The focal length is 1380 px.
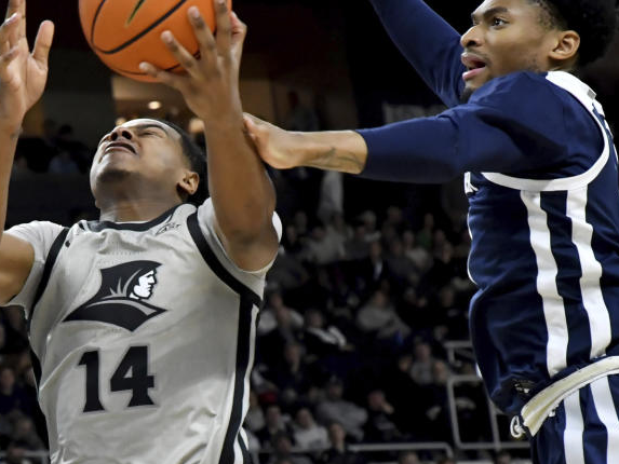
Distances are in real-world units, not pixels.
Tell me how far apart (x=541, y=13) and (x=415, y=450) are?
419 inches

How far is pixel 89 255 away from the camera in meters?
3.55

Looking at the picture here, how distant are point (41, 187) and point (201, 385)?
13.4m

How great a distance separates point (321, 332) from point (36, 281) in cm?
1135

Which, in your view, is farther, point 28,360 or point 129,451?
point 28,360

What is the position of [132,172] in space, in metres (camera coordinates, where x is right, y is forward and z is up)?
(-0.47, 3.66, 0.16)

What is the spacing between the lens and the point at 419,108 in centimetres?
1968

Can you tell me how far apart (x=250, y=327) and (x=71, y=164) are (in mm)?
13731

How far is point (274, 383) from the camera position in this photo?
1394cm

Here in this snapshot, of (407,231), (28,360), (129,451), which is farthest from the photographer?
(407,231)

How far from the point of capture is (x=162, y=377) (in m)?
3.34

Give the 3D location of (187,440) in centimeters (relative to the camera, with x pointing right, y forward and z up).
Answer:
(-29, 331, -50)

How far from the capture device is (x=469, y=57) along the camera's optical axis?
378cm

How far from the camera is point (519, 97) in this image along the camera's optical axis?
3.30m

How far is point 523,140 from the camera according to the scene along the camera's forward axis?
10.8ft

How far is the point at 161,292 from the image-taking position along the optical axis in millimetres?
3419

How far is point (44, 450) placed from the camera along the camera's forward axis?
11681 millimetres

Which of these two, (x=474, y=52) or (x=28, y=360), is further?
(x=28, y=360)

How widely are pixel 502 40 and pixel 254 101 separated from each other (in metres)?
16.2

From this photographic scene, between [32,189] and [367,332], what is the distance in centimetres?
437

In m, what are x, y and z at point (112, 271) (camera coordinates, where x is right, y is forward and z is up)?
(-0.50, 3.49, -0.10)

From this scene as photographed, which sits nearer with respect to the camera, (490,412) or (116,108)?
(490,412)

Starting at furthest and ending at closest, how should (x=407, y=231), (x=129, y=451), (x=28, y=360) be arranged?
(x=407, y=231), (x=28, y=360), (x=129, y=451)
